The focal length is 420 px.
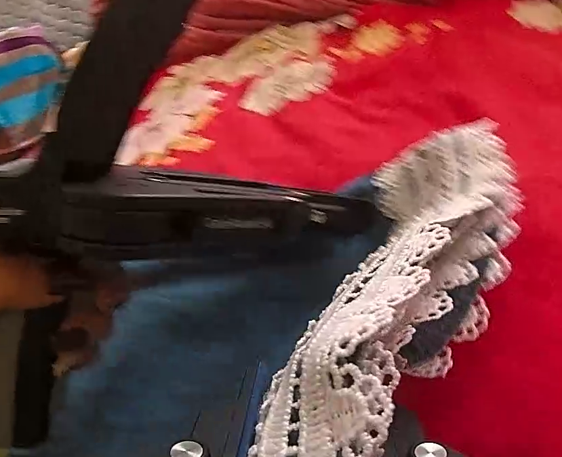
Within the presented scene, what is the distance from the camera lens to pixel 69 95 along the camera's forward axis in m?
0.11

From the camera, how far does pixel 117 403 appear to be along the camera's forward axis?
0.18m

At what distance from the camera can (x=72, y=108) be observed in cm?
11.5

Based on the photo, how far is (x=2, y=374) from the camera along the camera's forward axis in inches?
5.30

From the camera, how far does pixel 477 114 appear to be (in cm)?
26.3

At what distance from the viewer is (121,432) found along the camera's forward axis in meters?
0.17

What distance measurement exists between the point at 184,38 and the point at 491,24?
57.2cm

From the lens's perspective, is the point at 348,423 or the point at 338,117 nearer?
the point at 348,423

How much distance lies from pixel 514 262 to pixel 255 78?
410 millimetres

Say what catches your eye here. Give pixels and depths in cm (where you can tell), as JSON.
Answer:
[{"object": "denim", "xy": [188, 347], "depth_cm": 19.6}, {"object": "lace hem", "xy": [331, 435]}]

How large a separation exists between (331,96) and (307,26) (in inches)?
10.16

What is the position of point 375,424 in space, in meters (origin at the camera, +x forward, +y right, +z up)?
(0.079, 0.020, -0.041)

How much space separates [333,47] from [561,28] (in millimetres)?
270

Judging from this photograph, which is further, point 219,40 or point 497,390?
point 219,40

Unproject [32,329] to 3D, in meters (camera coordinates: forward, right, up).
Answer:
(0.140, -0.099, -0.037)

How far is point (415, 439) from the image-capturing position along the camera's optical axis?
0.08 metres

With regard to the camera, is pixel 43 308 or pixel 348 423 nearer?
pixel 348 423

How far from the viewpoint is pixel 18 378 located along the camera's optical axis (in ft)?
0.45
